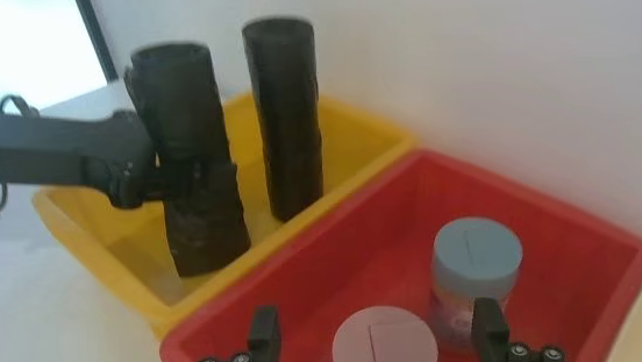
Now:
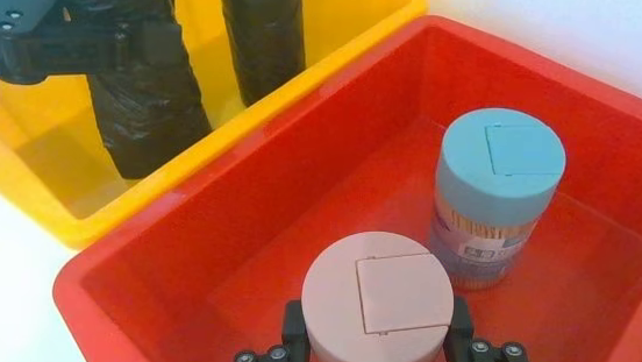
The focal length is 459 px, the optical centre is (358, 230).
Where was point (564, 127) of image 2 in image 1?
[525, 229]
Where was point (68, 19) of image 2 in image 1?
[158, 163]
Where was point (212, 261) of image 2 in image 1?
hidden
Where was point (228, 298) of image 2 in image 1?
out of view
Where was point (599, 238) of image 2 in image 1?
[563, 314]
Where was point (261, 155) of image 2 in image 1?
[299, 256]
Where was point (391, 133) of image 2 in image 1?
[393, 236]
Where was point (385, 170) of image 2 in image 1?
[390, 266]
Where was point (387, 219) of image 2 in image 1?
[394, 304]
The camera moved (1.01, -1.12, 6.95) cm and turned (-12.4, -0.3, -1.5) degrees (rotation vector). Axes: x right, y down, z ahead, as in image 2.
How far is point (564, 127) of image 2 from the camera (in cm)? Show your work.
In image 1: (525, 229)
Lens distortion: small
Without the rotation = (525, 229) rotated by (12.4, 0.3, 1.5) degrees = (533, 133)
Parallax in x = 533 − 564 = -31 px
Pixels from centre = 533 − 358 = 175 px
Depth = (focal length × move right − pixels from centre × move ahead) / parallax = (459 × 1.01 − 175 × 6.95) / (-31) = (463.59 − 1216.25) / (-31) = -752.66 / (-31) = 24.3 cm
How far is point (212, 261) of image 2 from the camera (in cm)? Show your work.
In image 1: hidden, so can't triangulate
Depth ≈ 22.4 cm
